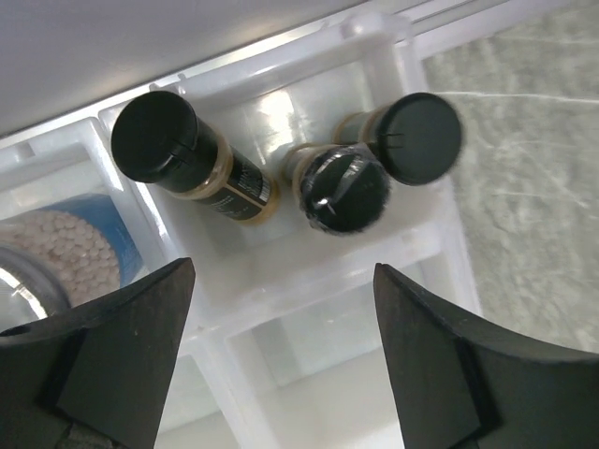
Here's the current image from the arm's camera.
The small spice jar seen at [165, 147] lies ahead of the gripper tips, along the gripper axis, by 4 cm.
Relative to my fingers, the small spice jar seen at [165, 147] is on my left.
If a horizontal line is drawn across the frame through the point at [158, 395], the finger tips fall above it.
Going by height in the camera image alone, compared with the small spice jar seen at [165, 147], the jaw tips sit lower.
